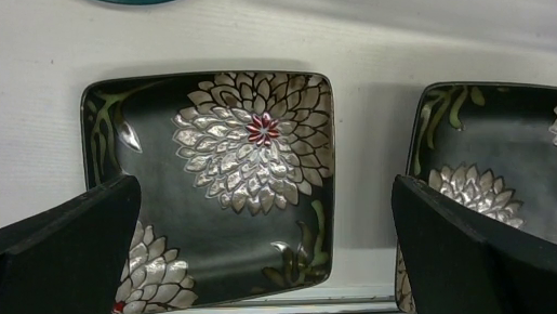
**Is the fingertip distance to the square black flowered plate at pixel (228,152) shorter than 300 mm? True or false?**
true

